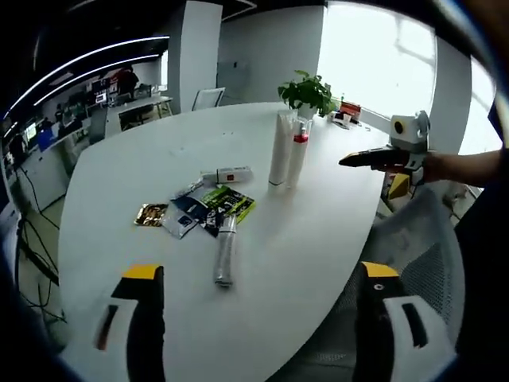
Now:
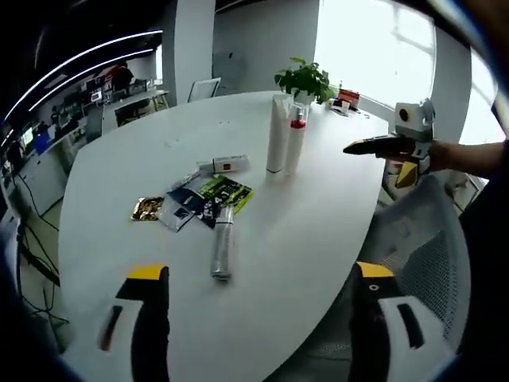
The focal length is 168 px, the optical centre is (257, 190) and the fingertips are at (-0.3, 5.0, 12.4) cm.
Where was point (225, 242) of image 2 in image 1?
[228, 250]
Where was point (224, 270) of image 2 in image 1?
[227, 276]
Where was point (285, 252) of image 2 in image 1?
[286, 262]
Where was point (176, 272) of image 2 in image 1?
[179, 277]
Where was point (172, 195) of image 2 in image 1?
[175, 203]
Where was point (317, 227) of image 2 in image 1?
[317, 238]
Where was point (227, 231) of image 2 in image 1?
[229, 239]
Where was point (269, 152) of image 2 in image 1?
[272, 165]
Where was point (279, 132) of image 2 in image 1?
[282, 147]
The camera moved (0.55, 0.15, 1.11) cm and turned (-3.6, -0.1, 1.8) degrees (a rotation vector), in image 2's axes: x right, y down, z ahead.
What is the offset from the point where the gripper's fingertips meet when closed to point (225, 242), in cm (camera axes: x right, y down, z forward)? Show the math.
In image 1: (228, 250)
Lens distortion: small
With the camera's turn undone = (228, 250) rotated by (3.6, 0.1, -1.8) degrees = (231, 239)
Disparity in x = 231 − 225 = 6 px, too small to triangulate
Depth by eye ≈ 22.3 cm
Right of the camera ≈ -4.5 cm
Down from the camera ≈ 7.2 cm
From the fingertips = (right, down, depth) − fingertips = (-4.5, 7.2, 22.3) − (-0.3, 5.0, 12.4) = (-4.2, 2.2, 9.9) cm
Between the fingers? no
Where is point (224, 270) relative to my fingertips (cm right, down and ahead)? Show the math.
In image 1: (227, 276)
Lens distortion: small
With the camera's turn undone = (227, 276) rotated by (3.6, 0.1, -1.8) degrees = (231, 264)
Disparity in x = 231 − 224 = 7 px, too small to triangulate
Depth by eye ≈ 19.5 cm
Right of the camera ≈ -4.2 cm
Down from the camera ≈ 10.2 cm
From the fingertips = (right, down, depth) − fingertips = (-4.2, 10.2, 19.5) − (-0.3, 5.0, 12.4) = (-3.9, 5.2, 7.1) cm
Between the fingers? no
